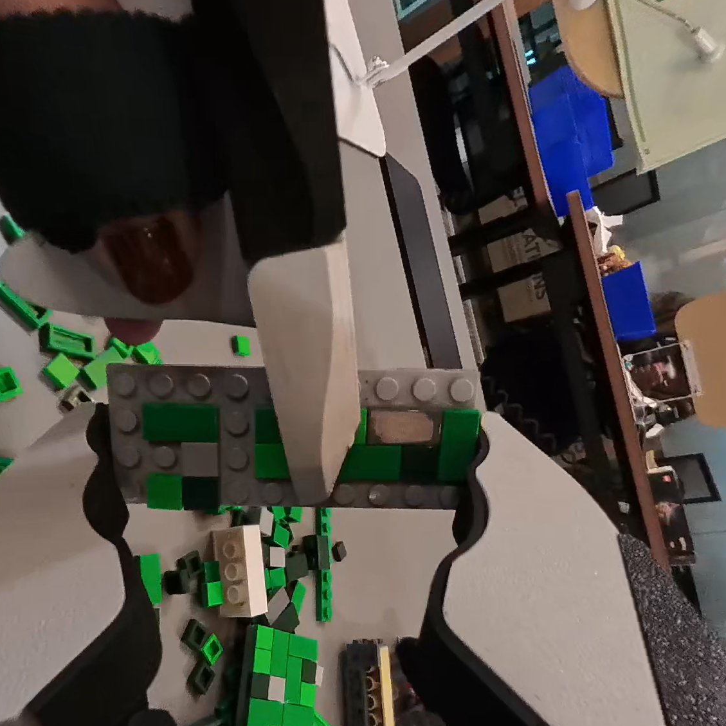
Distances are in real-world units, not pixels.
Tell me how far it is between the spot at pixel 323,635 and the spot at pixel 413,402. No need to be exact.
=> 17 cm
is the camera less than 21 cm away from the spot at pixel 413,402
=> yes
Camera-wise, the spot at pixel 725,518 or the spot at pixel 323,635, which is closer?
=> the spot at pixel 323,635
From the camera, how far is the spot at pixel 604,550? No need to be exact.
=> 9 cm
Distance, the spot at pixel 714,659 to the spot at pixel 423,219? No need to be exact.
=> 53 cm
